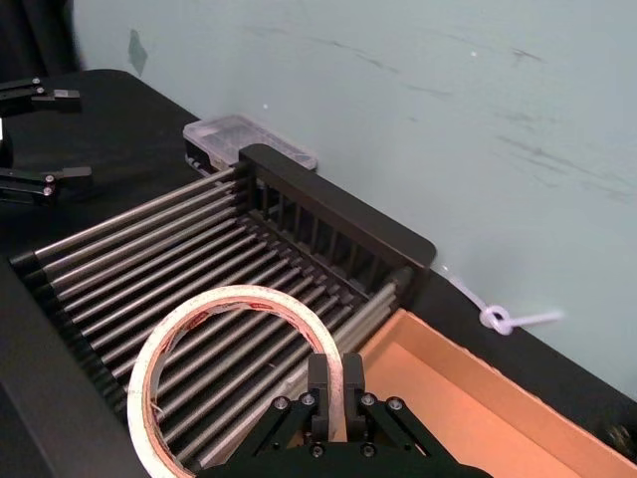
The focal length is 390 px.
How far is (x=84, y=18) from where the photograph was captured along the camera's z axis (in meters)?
0.760

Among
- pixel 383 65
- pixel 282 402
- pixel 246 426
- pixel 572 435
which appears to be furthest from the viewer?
pixel 383 65

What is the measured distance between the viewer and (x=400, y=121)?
0.355 metres

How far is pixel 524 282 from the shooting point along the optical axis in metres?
0.340

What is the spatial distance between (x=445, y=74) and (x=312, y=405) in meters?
0.271

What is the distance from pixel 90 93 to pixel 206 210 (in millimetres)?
436

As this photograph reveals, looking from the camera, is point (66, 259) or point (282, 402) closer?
point (282, 402)

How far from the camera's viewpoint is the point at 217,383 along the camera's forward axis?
293 mm

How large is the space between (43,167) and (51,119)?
0.136 metres

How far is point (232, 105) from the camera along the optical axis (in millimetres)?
532

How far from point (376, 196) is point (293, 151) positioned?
120 mm

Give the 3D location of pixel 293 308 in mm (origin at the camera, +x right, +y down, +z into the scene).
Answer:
(-13, 29, 183)

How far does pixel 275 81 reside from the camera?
44.9 centimetres

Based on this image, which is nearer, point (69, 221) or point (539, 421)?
point (539, 421)

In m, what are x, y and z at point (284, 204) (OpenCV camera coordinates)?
(-0.035, -0.039, 0.377)

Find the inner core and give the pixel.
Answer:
(235, 303)

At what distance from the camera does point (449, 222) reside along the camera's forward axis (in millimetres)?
367

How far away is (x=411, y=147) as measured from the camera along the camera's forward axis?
359 mm
